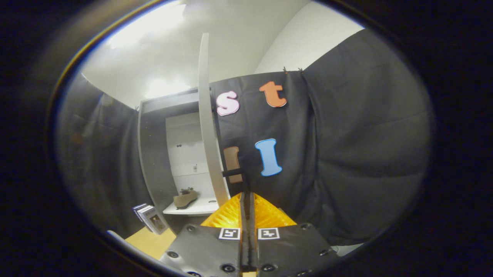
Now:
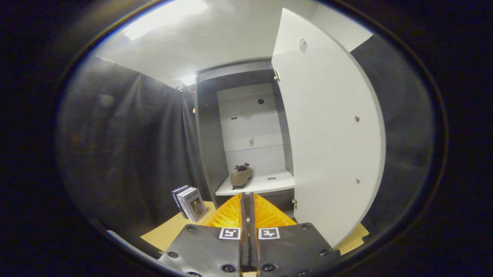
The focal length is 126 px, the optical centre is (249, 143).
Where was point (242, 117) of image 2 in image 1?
[186, 144]
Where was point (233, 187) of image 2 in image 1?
[177, 207]
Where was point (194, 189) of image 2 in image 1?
[151, 207]
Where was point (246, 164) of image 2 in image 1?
[190, 188]
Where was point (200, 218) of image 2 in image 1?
[161, 233]
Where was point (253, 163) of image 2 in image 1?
[197, 187]
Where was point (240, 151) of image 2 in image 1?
[185, 176]
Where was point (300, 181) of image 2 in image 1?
hidden
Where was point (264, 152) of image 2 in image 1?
[206, 177]
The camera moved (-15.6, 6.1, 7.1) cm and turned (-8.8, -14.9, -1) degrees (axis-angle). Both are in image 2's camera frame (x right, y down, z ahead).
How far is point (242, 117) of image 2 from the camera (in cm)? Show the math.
In image 1: (186, 144)
Lens distortion: too large to triangulate
Depth: about 73.3 cm
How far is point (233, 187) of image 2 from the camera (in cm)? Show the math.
In image 1: (177, 207)
Lens distortion: too large to triangulate
Depth: about 51.6 cm
